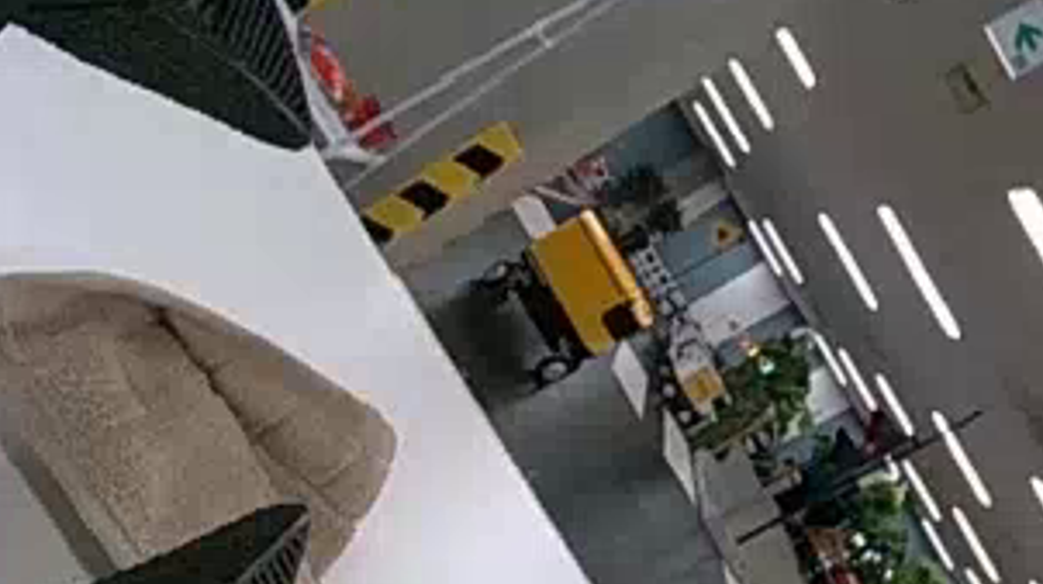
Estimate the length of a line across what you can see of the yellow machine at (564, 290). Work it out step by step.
Real size: about 72.0 cm
Edge pixels: (535, 240), (600, 354)
Size in the image = sqrt((600 - 535)^2 + (354 - 240)^2) = 131 px
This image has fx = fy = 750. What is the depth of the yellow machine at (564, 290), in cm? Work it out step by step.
Depth = focal length * real size / size in the image = 750 * 72.0 / 131 = 412.2 cm
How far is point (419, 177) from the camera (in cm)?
204.5
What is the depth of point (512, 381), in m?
3.871
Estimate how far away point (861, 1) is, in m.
4.356
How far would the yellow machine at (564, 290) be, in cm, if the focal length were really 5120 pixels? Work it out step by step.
Depth = focal length * real size / size in the image = 5120 * 72.0 / 131 = 2814.0 cm
